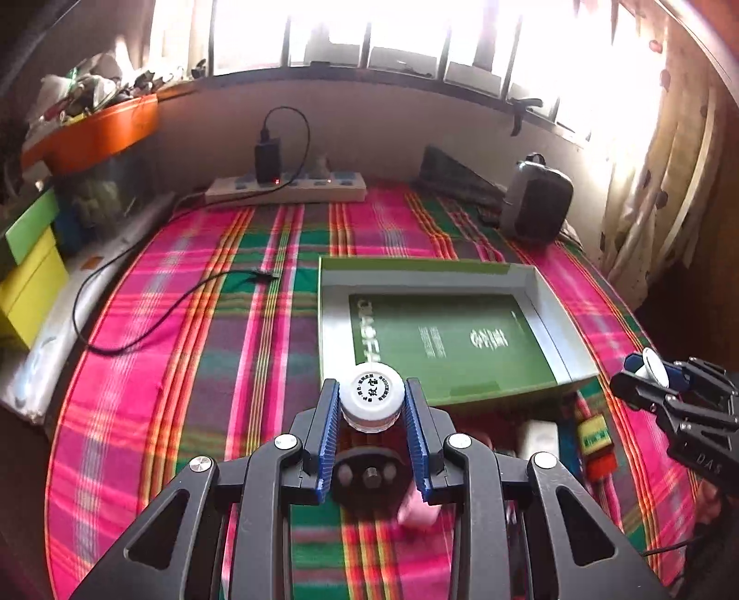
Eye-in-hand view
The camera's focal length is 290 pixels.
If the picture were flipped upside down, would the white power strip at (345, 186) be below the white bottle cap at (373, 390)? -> Yes.
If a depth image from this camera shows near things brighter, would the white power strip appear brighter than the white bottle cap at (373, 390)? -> No.
